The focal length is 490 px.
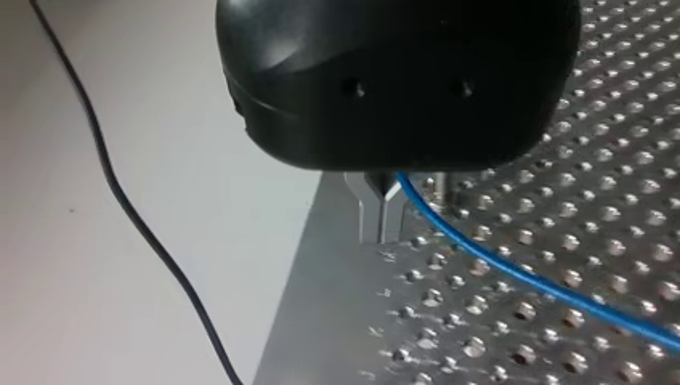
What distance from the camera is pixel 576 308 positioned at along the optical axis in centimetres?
21.6

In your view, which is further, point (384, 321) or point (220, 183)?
point (220, 183)

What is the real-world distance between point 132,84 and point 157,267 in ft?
0.60

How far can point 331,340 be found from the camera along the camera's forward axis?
0.22 m

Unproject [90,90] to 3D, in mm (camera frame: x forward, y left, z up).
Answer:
(383, 199, 92)

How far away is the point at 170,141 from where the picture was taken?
0.33 m

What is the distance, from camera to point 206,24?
421mm

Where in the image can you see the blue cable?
(514, 268)

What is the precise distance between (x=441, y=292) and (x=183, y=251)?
0.464 feet

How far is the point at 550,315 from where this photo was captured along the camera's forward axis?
0.22 m

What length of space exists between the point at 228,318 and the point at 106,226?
10.9cm

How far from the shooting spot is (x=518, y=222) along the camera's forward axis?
24.8cm

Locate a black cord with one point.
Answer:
(137, 223)

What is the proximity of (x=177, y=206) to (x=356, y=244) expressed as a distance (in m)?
0.12

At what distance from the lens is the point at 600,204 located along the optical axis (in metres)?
0.25

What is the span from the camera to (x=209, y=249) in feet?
0.88

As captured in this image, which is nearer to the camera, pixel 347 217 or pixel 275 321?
pixel 275 321

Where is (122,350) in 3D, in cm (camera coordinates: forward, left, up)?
(24.0, 10.9, -7.0)
